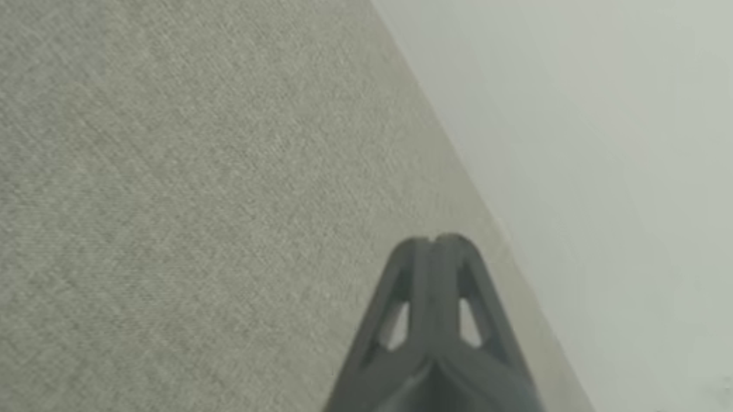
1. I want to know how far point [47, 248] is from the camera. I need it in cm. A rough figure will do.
18
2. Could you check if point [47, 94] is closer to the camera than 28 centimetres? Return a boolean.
True
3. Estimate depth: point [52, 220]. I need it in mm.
186
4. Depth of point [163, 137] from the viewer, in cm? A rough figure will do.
22
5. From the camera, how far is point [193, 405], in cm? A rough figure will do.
21
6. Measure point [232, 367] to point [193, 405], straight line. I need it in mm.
19
